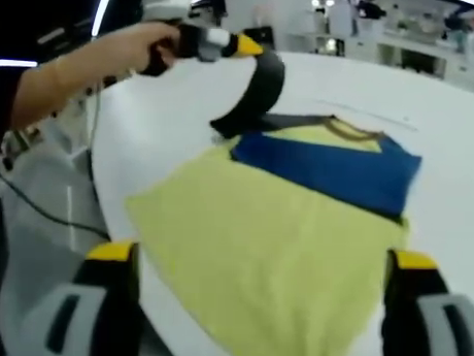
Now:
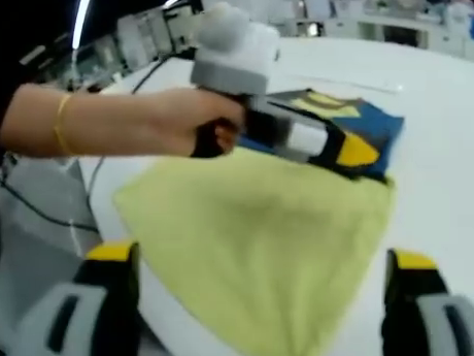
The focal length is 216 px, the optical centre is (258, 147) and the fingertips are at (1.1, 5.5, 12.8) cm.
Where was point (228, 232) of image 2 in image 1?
[243, 252]
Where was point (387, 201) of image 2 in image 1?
[401, 241]
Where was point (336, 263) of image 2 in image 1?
[349, 293]
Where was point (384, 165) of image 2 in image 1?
[401, 205]
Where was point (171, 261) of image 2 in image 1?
[184, 275]
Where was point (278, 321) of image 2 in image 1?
[292, 342]
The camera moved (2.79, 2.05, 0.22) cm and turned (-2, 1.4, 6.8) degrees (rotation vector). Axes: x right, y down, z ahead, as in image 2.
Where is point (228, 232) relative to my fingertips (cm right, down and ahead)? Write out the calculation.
In image 1: (243, 252)
Lens distortion: too large to triangulate
Estimated depth: about 22.3 cm
Right of the camera: about -3.3 cm
Down from the camera: about 9.3 cm
Offset = (right, down, depth) - fingertips = (-3.3, 9.3, 22.3) - (1.1, 5.5, 12.8) = (-4.4, 3.8, 9.5) cm
Between the fingers? no
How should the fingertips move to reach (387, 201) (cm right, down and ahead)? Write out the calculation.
In image 1: (401, 241)
Lens distortion: too large to triangulate
Estimated depth: about 20.6 cm
Right of the camera: about 14.5 cm
Down from the camera: about 6.1 cm
Offset = (right, down, depth) - fingertips = (14.5, 6.1, 20.6) - (1.1, 5.5, 12.8) = (13.4, 0.6, 7.8) cm
Between the fingers? no
